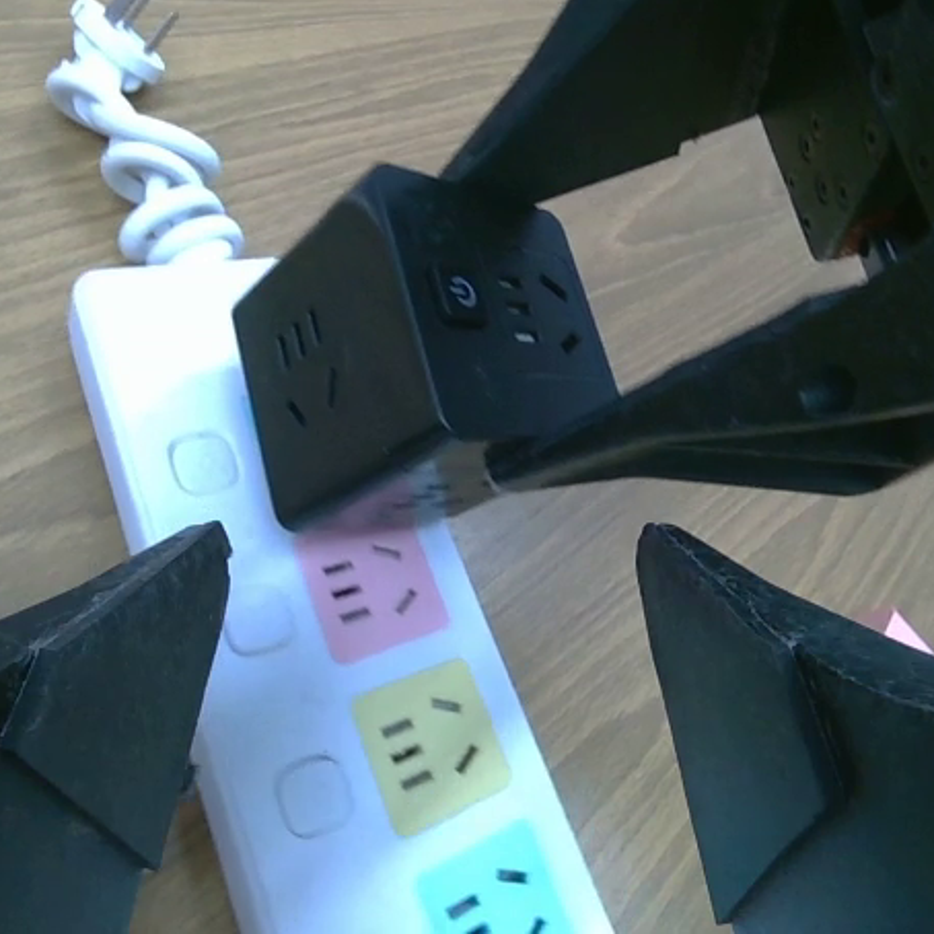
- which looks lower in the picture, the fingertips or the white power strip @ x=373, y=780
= the white power strip @ x=373, y=780
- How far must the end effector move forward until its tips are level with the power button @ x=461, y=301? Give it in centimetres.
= 3
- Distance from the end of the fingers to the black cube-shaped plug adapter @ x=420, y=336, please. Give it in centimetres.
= 4
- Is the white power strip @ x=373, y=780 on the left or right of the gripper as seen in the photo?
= left
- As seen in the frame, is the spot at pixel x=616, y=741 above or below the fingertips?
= below
